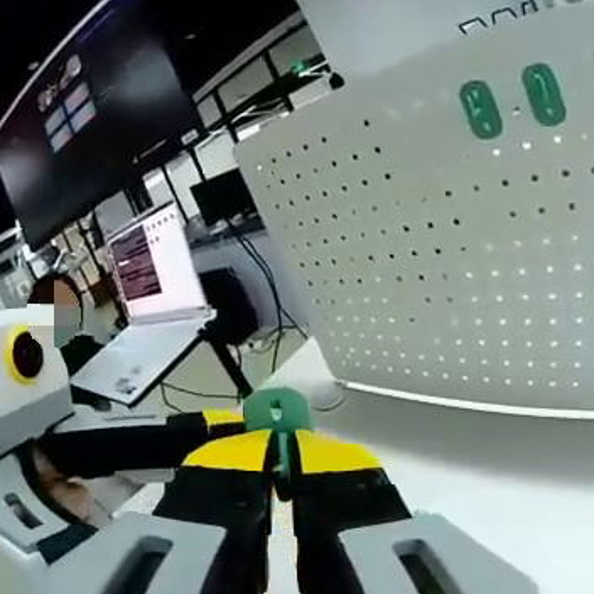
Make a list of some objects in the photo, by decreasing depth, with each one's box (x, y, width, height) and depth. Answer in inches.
1. black computer monitor: [191, 169, 65, 57]; 113.1 in
2. laptop: [71, 204, 143, 203]; 29.9 in

